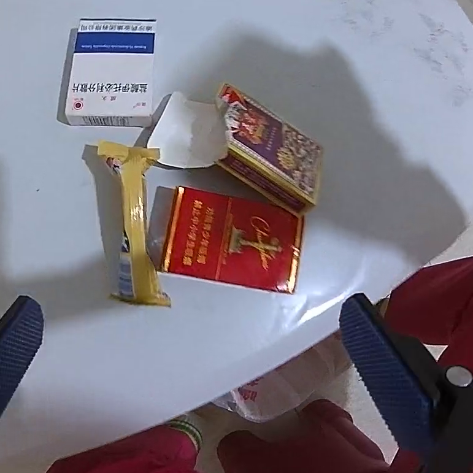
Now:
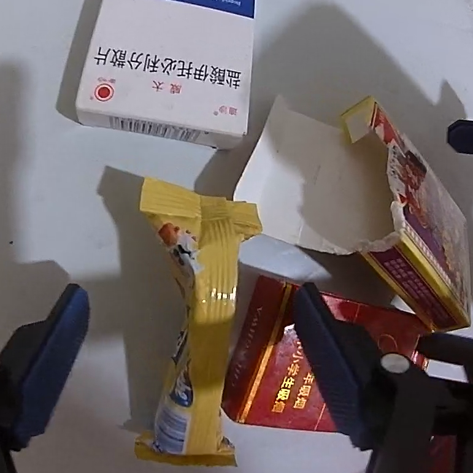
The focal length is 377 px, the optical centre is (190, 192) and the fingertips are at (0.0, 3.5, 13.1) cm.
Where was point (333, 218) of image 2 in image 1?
[206, 150]
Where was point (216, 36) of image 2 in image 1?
[132, 67]
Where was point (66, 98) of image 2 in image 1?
[60, 111]
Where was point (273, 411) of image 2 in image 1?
[184, 263]
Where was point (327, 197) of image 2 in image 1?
[204, 141]
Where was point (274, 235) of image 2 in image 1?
[171, 164]
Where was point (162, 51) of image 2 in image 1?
[105, 80]
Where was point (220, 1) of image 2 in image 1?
[134, 48]
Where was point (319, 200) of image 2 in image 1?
[200, 143]
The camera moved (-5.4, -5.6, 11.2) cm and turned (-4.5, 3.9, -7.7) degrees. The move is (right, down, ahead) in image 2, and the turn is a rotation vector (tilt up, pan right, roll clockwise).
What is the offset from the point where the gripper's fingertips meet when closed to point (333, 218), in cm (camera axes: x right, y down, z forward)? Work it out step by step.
In image 1: (206, 150)
Lens distortion: small
With the camera's turn undone = (206, 150) rotated by (4.5, -3.9, 7.7) degrees = (188, 121)
Shift in x = 188 - 333 = -145 px
Pixels from centre = 188 - 190 = -2 px
Depth = (focal length · move right - pixels from centre · move ahead) / shift = (377 · (-5.4) - (-2) · 11.2) / (-145) = (-2035.8 - (-22.4)) / (-145) = -2013.4 / (-145) = 13.9 cm
Right of the camera ≈ 5.6 cm
Down from the camera ≈ 1.0 cm
Offset = (right, down, depth) - fingertips = (5.6, 1.0, 13.9) - (0.0, 3.5, 13.1) = (5.6, -2.5, 0.8) cm
Between the fingers? no
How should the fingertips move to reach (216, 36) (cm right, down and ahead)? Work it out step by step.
In image 1: (132, 67)
Lens distortion: large, but it mostly cancels out here
With the camera's turn undone = (132, 67) rotated by (4.5, -3.9, 7.7) degrees = (123, 23)
Shift in x = 123 - 216 = -93 px
Pixels from centre = 123 - 190 = -67 px
Depth = (focal length · move right - pixels from centre · move ahead) / shift = (377 · (-5.4) - (-67) · 11.2) / (-93) = (-2035.8 - (-750.4)) / (-93) = -1285.4 / (-93) = 13.8 cm
Right of the camera ≈ 1.0 cm
Down from the camera ≈ -6.1 cm
Offset = (right, down, depth) - fingertips = (1.0, -6.1, 13.8) - (0.0, 3.5, 13.1) = (1.0, -9.6, 0.7) cm
Between the fingers? no
